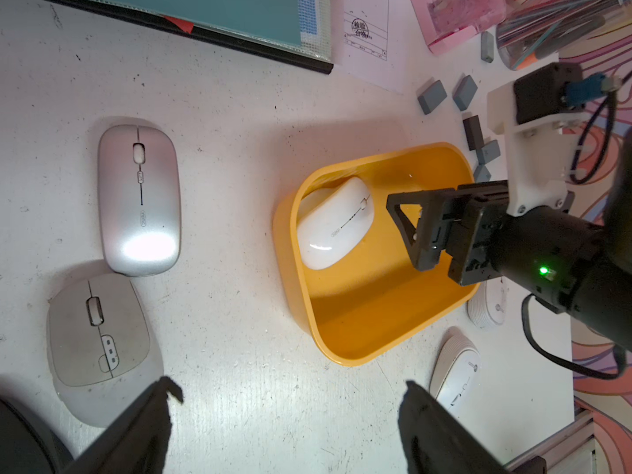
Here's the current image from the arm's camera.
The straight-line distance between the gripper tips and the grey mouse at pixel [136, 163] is 8 in.
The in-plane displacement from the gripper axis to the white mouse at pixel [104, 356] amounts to 5 in left and 3 in down.
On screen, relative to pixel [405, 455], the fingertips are higher.
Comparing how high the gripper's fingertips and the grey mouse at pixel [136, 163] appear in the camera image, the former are lower.
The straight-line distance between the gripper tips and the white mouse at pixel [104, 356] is 6 in.
